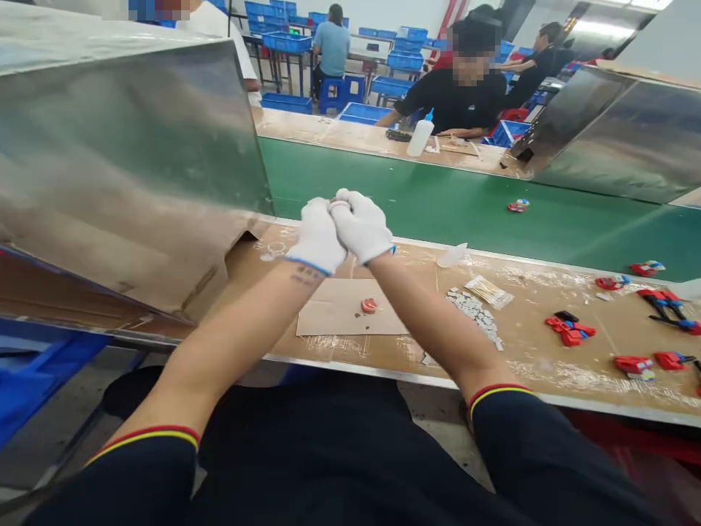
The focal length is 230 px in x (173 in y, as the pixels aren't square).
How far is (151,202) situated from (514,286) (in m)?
0.712

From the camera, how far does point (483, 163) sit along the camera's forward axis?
1060 millimetres

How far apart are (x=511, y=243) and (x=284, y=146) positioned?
1.337 meters

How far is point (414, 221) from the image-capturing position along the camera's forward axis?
1207 millimetres

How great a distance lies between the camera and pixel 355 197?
31.7cm

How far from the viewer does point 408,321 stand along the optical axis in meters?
0.291

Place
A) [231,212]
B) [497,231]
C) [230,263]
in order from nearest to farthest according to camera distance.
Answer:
[231,212]
[230,263]
[497,231]

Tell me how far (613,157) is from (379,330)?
55.20 inches

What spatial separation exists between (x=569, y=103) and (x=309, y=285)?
126.4cm

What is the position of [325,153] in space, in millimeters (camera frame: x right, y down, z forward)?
(-107, -629, 999)

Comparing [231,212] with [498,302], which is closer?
[231,212]

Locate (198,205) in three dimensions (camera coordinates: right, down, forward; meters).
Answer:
(-0.213, -0.107, 0.321)

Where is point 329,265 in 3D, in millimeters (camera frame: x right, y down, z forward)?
(-25, 4, 277)

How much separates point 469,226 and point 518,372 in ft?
3.202

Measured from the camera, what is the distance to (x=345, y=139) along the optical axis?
101.0 cm

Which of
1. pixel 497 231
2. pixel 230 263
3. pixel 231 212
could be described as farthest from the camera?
pixel 497 231

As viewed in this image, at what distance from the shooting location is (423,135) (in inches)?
35.50

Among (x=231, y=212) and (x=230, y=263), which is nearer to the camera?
(x=231, y=212)

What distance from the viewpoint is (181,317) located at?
35.0 centimetres

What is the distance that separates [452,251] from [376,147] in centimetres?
80.2

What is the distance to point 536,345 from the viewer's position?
18.42 inches

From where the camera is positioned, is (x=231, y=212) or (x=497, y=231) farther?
(x=497, y=231)

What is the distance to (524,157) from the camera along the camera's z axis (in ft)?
3.700
